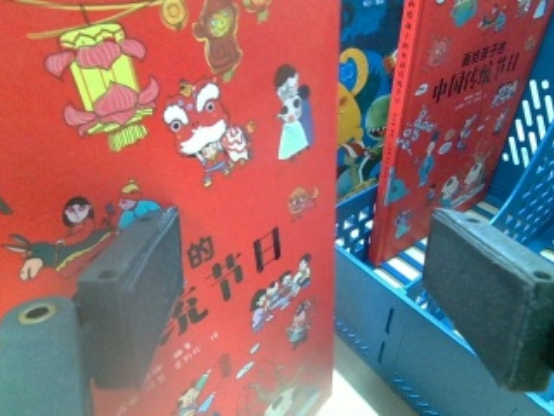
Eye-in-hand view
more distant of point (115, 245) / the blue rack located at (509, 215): the blue rack located at (509, 215)
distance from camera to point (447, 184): 352 mm
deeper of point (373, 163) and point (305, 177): point (373, 163)
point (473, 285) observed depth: 82 mm
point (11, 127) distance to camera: 77 mm
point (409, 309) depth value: 213 mm
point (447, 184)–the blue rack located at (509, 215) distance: 78 mm
